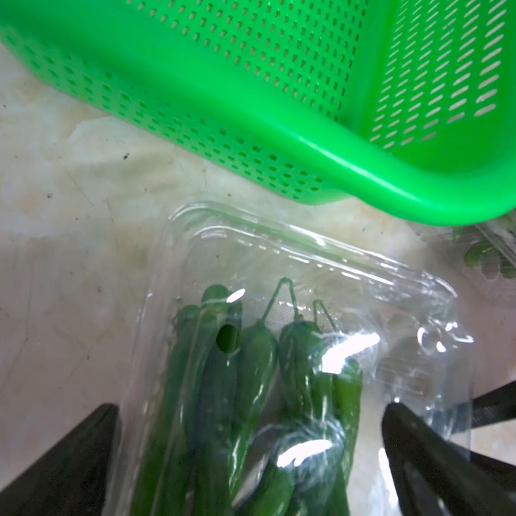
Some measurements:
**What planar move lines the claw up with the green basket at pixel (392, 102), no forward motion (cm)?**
8.7 cm to the right / 8.6 cm up.

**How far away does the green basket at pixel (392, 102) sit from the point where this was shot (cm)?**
17.3 cm.

